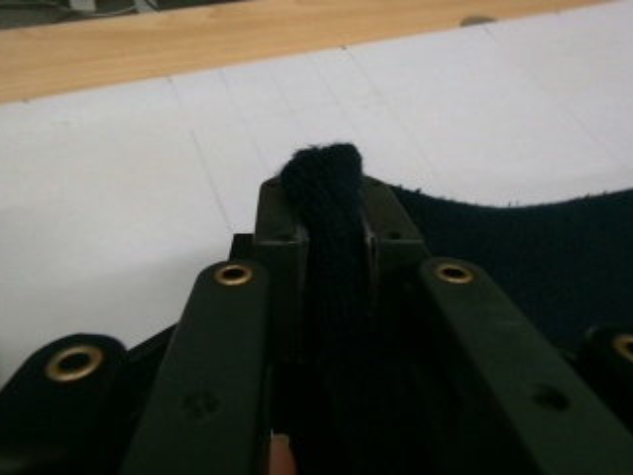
In the depth comparison of the spot at pixel column 250, row 200 and the spot at pixel column 515, row 341, the closer one is the spot at pixel column 515, row 341.
The z-distance from the camera to the spot at pixel column 107, row 280 is 184 millimetres.
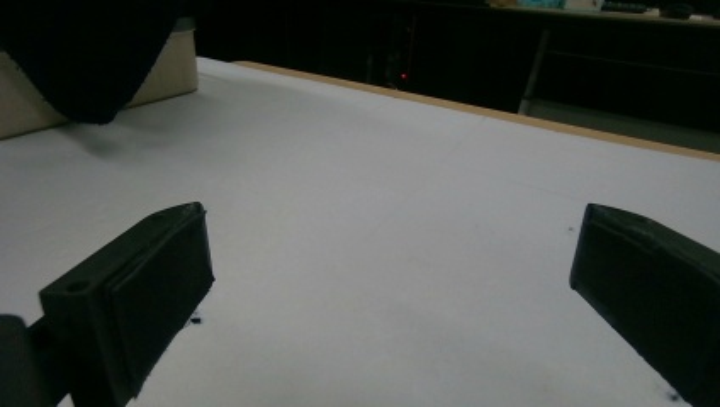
In the depth comparison of the spot at pixel column 618, row 302 and the spot at pixel column 80, row 163, the closer one is the spot at pixel column 618, row 302.
The z-distance from the camera to the spot at pixel column 371, row 48 is 1724 millimetres.
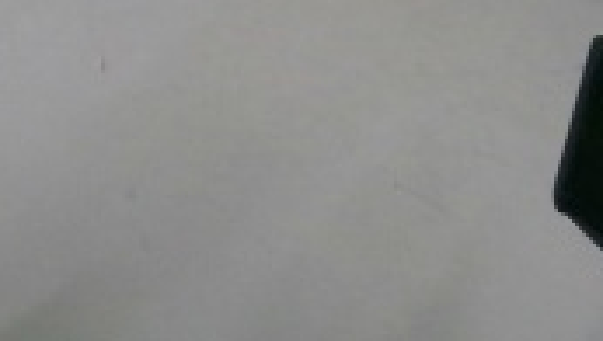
In the depth comparison of the spot at pixel column 134, row 227 and the spot at pixel column 151, row 57, the closer one is the spot at pixel column 134, row 227.
The z-distance from the camera to the spot at pixel column 249, row 36 is 161 millimetres.
